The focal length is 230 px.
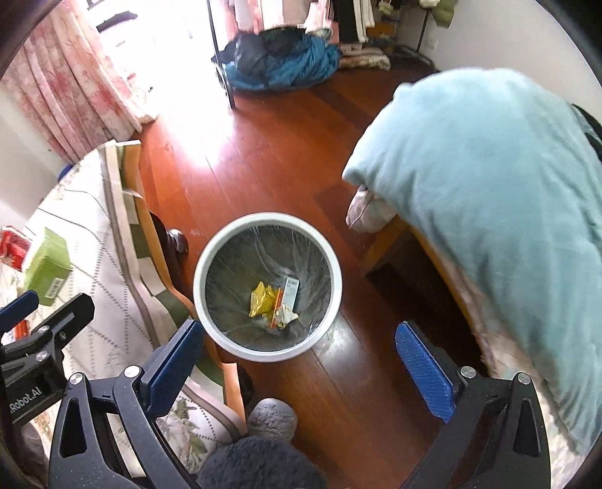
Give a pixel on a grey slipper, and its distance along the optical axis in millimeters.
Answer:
(271, 418), 460 millimeters

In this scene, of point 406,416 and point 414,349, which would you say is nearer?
point 414,349

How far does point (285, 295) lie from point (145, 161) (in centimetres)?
92.8

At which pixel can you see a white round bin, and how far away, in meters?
(268, 217), 0.405 meters

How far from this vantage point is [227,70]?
0.827 meters

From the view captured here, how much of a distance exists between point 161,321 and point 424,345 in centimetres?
36.1

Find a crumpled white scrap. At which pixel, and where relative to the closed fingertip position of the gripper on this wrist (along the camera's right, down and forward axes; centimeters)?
[288, 318], offset (-2.6, 11.6, 42.0)

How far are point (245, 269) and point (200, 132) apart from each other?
2.590 ft

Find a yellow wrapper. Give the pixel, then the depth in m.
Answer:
(262, 301), 0.546 m

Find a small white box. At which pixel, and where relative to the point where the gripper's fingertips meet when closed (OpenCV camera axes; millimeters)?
(291, 288), offset (-21, 47, 456)

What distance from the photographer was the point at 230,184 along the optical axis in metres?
0.775

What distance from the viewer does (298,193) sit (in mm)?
749

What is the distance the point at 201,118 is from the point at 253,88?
29.9 centimetres

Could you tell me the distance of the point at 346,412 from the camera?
511 mm

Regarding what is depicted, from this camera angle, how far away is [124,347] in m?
0.201

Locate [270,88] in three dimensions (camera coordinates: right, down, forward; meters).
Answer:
(-0.136, -0.800, 0.903)

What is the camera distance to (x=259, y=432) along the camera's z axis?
436mm

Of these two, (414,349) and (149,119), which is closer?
(414,349)

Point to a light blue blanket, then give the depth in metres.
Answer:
[489, 188], 0.129 metres

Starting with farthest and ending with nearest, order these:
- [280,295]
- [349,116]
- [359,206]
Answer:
1. [349,116]
2. [280,295]
3. [359,206]

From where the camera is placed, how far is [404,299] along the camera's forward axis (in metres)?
0.615

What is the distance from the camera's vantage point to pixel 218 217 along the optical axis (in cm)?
72.9

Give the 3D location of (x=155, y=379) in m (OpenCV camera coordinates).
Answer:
(-0.051, 0.044, 0.062)
